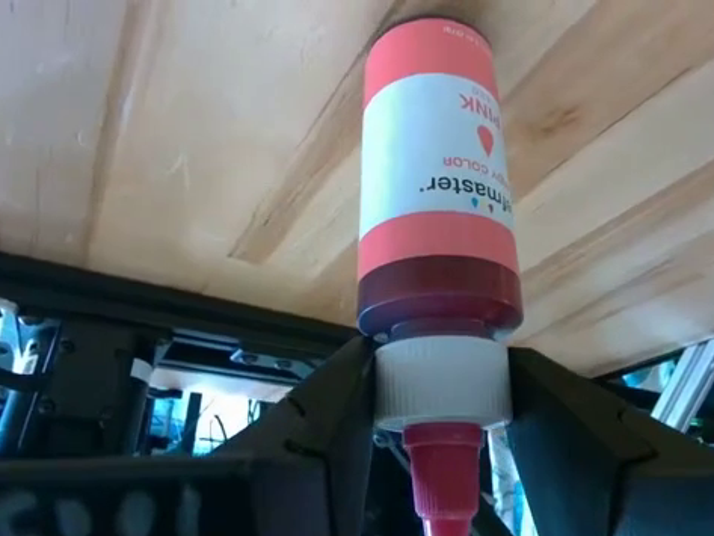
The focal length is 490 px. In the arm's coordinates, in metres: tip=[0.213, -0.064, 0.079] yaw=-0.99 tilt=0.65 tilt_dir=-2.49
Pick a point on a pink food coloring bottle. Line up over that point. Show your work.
Pink food coloring bottle: pixel (440, 180)
Spot straight below the gripper: (415, 111)
Gap right in the picture ≈ 0.001 m
Gap up in the picture ≈ 0.027 m (as if seen from straight overhead; perspective puts the point's pixel below the landing spot)
Picture right, in the arm's axes = (cos(yaw), sin(yaw)) = (cos(-0.99), sin(-0.99)) = (0.549, -0.836)
Picture up, in the arm's axes = (-sin(yaw), cos(yaw)) = (0.836, 0.549)
Move = gap right · picture right + gap up · picture up = 0.001 · (0.549, -0.836) + 0.027 · (0.836, 0.549) = (0.023, 0.014) m
New position = tip + move = (0.213, -0.064) + (0.023, 0.014) = (0.236, -0.050) m
Length of the move = √(0.023² + 0.014²) = 0.027 m
Lined up already (within 0.02 m)? 0.027 ≥ 0.02, so no
